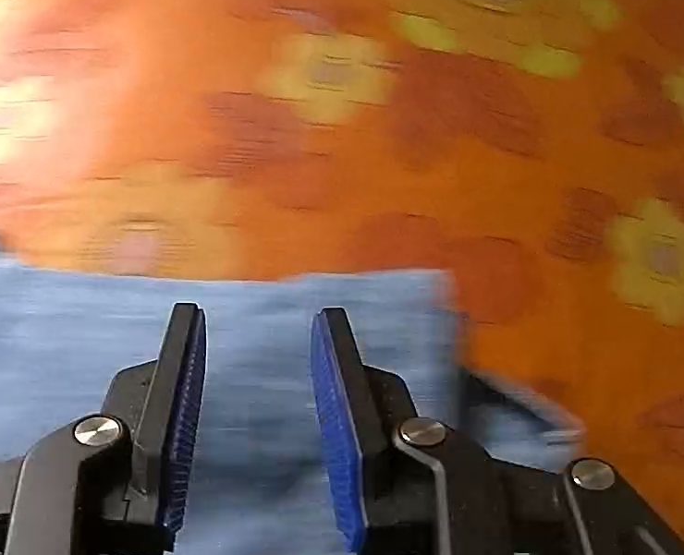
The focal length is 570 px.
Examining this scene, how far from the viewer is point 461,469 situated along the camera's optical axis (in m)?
0.077

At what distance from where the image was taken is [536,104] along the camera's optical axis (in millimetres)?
282

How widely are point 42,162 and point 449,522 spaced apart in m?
0.282

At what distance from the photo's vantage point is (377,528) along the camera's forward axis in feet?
0.240

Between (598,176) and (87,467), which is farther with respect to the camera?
(598,176)

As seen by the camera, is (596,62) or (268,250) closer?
(268,250)

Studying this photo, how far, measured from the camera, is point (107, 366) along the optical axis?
178 mm

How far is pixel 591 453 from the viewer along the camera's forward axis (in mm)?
211

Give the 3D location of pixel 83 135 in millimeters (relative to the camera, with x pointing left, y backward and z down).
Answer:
(139, -278, -75)

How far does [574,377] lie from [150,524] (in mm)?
199

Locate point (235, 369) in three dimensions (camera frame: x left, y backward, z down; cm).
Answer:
(3.2, -17.5, 2.9)

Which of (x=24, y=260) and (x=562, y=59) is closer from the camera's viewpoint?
(x=24, y=260)

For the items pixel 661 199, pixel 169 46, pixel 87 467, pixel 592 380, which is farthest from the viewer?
pixel 169 46

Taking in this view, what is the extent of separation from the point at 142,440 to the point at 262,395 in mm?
96

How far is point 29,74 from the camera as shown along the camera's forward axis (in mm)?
300

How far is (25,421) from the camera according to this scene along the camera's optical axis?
0.173m

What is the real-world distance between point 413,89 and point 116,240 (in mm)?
170

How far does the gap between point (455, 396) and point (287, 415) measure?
5.1 cm

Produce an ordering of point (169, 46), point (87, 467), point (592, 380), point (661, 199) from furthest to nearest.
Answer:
point (169, 46) > point (661, 199) > point (592, 380) > point (87, 467)

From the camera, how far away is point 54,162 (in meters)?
0.270

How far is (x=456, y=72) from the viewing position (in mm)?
292

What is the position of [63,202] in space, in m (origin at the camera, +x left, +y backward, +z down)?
(0.139, -0.260, -0.035)

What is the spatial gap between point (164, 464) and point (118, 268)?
190 millimetres
